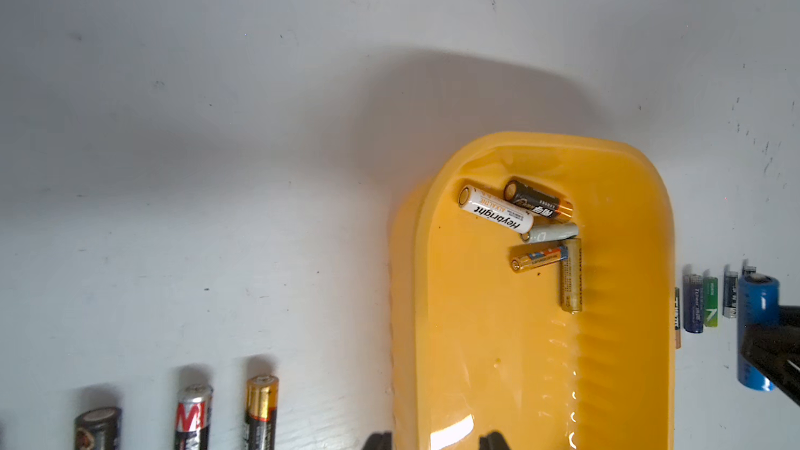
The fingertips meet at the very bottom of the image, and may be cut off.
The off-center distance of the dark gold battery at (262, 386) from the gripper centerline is 8 cm to the left.
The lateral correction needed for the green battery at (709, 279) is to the right.
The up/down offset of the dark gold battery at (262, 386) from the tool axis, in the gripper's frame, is 4 cm down.
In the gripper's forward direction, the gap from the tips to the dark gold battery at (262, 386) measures 6 cm.
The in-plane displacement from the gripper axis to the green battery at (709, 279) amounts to 25 cm to the right and 9 cm down.
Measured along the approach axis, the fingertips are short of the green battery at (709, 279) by 23 cm.
